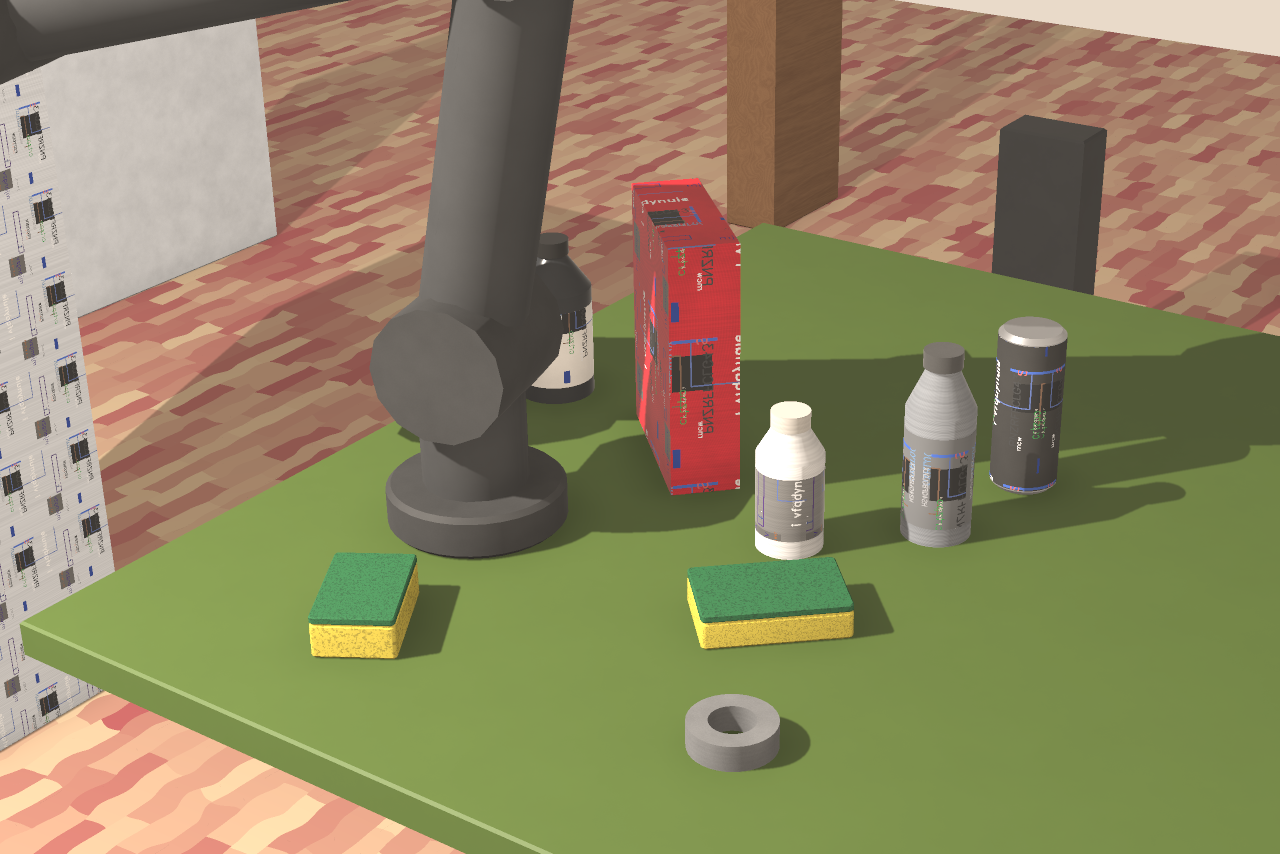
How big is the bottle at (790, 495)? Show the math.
Physical size ≈ 12.0 cm
Edges: (790, 401), (790, 559)
Size in pixels = 559 - 401 = 158 px
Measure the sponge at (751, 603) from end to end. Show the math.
Physical size ≈ 11.3 cm
Edges: (690, 609), (850, 596)
Size in pixels = √((850 - 690)² + (609 - 596)²) = 161 px
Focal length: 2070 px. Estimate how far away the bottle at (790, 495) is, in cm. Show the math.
Distance = focal length · physical size / size in pixels = 2070 · 12.0 / 158 = 157.2 cm
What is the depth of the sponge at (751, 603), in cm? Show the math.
Distance = focal length · physical size / size in pixels = 2070 · 11.3 / 161 = 145.3 cm
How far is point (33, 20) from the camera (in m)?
1.434
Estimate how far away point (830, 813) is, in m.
1.267
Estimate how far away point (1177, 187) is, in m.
4.788
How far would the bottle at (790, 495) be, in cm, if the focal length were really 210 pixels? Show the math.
Distance = focal length · physical size / size in pixels = 210 · 12.0 / 158 = 15.9 cm
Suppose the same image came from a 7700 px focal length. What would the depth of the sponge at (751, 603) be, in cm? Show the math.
Distance = focal length · physical size / size in pixels = 7700 · 11.3 / 161 = 540.4 cm
